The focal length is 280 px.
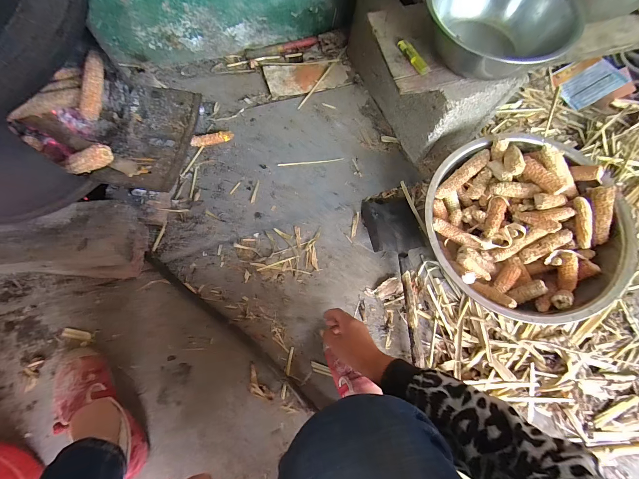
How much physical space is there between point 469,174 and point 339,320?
15.90 inches

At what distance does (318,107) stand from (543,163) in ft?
1.74

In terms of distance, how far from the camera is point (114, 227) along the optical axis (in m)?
0.49

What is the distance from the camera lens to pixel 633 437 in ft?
2.01

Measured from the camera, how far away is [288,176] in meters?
0.66

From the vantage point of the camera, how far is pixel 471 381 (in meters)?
0.56

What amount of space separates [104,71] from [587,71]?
120.8cm

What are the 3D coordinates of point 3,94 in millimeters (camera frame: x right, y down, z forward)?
(-353, -163, 312)

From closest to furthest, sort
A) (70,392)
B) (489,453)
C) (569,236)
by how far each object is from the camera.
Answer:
1. (489,453)
2. (70,392)
3. (569,236)

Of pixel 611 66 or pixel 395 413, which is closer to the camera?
pixel 395 413

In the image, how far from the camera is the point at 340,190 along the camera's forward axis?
2.194ft

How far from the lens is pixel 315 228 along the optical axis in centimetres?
64.1

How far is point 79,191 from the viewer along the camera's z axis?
18.35 inches

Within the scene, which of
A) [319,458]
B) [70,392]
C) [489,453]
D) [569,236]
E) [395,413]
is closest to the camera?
[319,458]

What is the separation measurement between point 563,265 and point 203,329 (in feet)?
2.37

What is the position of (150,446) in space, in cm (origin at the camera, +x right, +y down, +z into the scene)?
(-30.4, 37.3, 50.1)

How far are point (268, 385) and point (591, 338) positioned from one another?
71.7 cm

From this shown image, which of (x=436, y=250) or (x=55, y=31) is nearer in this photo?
(x=55, y=31)

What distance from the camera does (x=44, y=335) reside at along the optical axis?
54.1cm

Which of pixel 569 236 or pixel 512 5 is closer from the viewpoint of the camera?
pixel 512 5

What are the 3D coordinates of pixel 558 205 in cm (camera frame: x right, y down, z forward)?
(46.9, -6.6, 54.6)

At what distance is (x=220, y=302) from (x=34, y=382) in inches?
13.86

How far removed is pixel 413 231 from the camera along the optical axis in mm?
626
